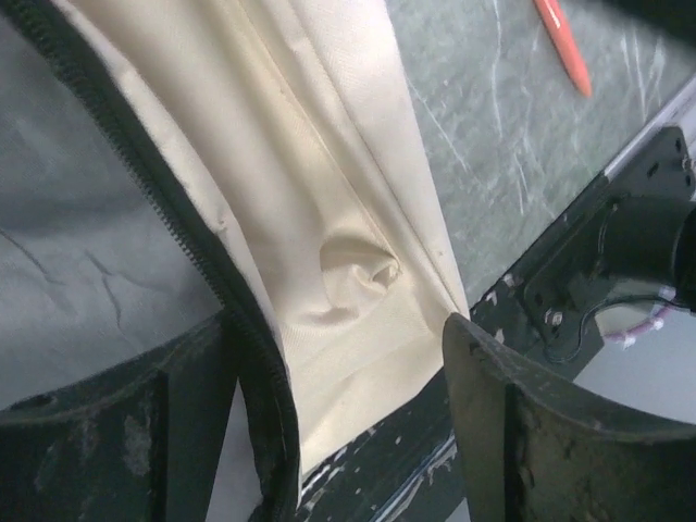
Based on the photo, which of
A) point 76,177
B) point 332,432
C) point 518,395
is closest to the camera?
point 518,395

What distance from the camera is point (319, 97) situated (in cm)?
15.9

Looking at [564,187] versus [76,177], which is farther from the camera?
[564,187]

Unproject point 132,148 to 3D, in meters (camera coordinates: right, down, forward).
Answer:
(-0.053, -0.028, 0.117)

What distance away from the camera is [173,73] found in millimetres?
143

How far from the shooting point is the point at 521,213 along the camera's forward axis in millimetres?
321

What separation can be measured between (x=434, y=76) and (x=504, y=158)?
0.074 meters

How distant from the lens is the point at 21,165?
144 millimetres

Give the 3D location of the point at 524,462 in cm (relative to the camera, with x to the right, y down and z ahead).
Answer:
(2.9, 3.3, 7.5)

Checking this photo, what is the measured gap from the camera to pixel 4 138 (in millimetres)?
139

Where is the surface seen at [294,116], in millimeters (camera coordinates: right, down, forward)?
(-20, -53, 174)

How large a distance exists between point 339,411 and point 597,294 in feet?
0.739

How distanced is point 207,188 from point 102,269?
2.77 inches

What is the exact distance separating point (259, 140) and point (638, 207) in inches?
11.27

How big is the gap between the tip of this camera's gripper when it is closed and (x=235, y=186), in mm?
58

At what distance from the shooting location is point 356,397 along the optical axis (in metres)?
0.251

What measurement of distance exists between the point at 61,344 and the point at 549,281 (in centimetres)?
29.7

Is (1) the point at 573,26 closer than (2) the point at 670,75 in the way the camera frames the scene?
Yes

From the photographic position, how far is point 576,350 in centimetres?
35.9

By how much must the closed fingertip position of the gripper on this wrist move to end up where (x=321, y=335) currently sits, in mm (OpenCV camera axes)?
(-8, 12, 41)

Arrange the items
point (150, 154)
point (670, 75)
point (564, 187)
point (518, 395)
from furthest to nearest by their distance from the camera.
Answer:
point (670, 75), point (564, 187), point (150, 154), point (518, 395)

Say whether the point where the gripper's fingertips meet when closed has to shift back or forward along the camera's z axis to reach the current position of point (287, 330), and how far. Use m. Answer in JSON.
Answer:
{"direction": "forward", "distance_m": 0.033}

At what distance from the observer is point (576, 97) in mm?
324

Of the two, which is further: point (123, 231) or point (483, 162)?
point (483, 162)

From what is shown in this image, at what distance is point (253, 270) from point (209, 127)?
0.168ft

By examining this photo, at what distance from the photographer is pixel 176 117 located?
147mm

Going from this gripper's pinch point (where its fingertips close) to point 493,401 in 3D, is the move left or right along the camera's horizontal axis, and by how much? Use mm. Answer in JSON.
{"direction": "right", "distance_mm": 31}
